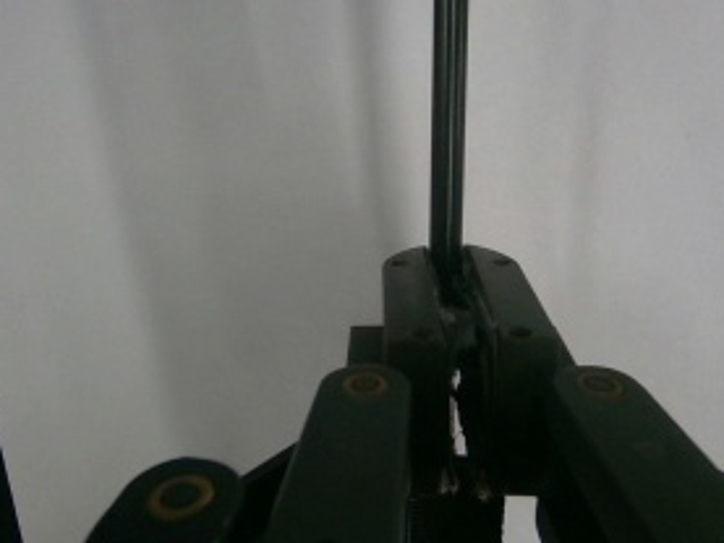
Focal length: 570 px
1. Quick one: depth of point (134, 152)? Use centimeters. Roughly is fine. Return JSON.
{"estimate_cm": 17}
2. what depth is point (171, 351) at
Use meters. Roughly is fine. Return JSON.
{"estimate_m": 0.18}
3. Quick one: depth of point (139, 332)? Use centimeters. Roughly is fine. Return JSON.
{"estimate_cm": 18}
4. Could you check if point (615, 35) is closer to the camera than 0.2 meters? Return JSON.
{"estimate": true}
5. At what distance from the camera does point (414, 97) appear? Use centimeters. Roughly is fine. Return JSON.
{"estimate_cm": 16}
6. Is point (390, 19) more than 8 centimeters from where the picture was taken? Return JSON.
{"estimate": true}
